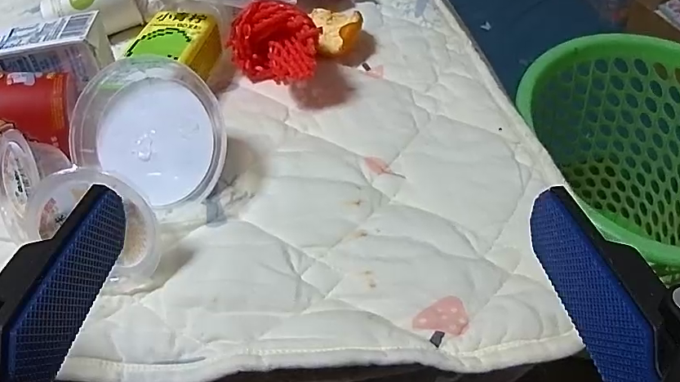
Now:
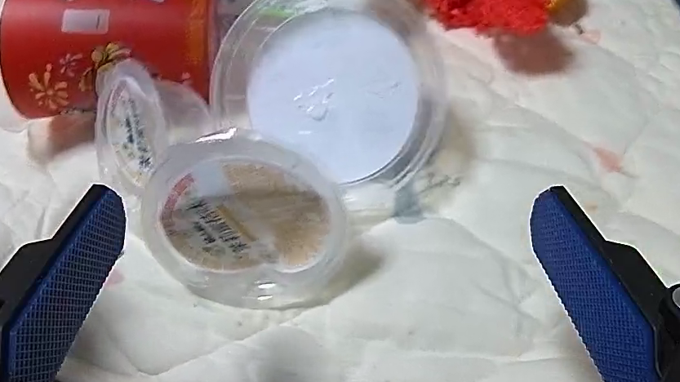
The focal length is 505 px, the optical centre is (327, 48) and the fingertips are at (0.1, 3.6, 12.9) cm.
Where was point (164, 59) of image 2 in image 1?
[37, 128]
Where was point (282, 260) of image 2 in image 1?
[121, 256]
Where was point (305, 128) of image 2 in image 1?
[137, 167]
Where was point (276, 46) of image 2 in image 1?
[112, 110]
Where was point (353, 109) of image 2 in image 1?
[169, 150]
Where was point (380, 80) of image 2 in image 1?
[186, 127]
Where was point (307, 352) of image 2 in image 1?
[149, 321]
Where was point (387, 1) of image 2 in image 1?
[182, 69]
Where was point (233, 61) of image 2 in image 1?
[84, 125]
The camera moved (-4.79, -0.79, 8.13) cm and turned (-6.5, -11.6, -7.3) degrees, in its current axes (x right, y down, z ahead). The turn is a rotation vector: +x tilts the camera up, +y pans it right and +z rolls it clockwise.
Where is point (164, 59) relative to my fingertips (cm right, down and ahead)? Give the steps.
In image 1: (37, 128)
Lens distortion: too large to triangulate
Depth by eye ≈ 21.7 cm
Right of the camera ≈ -7.3 cm
Down from the camera ≈ 0.5 cm
Offset = (right, down, depth) − fingertips = (-7.3, 0.5, 21.7) − (0.1, 3.6, 12.9) = (-7.4, -3.1, 8.8) cm
If I closed now, would that point be between the fingertips? no
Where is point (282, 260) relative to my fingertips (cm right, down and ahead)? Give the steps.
In image 1: (121, 256)
Lens distortion: too large to triangulate
Depth by eye ≈ 15.8 cm
Right of the camera ≈ -1.5 cm
Down from the camera ≈ 7.1 cm
Offset = (right, down, depth) − fingertips = (-1.5, 7.1, 15.8) − (0.1, 3.6, 12.9) = (-1.6, 3.5, 2.9) cm
If I closed now, would that point be between the fingertips? no
